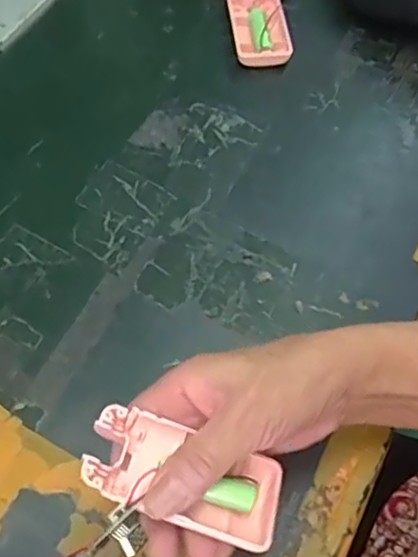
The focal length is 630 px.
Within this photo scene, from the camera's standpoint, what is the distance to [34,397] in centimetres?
38.0

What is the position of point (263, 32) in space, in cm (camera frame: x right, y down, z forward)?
(4.5, -20.7, 52.8)

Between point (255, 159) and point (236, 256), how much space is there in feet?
0.287

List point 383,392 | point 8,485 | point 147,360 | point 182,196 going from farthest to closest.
point 182,196, point 147,360, point 8,485, point 383,392

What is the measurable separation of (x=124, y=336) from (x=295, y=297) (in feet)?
0.375

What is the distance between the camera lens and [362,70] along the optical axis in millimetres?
527

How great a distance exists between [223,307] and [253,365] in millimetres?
114

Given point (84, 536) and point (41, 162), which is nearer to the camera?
point (84, 536)

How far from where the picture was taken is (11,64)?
1.704 feet

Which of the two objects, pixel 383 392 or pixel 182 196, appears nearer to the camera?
pixel 383 392

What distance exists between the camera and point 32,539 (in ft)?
1.117

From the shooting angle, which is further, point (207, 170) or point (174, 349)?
point (207, 170)

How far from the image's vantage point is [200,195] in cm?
45.7

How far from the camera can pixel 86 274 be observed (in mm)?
423

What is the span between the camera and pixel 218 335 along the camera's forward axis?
15.85 inches

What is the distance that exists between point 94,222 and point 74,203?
23mm

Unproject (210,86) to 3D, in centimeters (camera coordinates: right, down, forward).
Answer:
(0.1, -15.8, 51.5)

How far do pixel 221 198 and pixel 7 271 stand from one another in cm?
15.8

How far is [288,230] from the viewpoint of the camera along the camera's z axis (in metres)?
0.443

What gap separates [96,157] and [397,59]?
26.6cm

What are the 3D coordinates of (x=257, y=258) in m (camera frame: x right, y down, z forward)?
(0.033, -0.014, 0.431)

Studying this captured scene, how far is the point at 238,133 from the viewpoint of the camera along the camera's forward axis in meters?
0.488

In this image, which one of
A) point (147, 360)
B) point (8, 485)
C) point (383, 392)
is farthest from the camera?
point (147, 360)
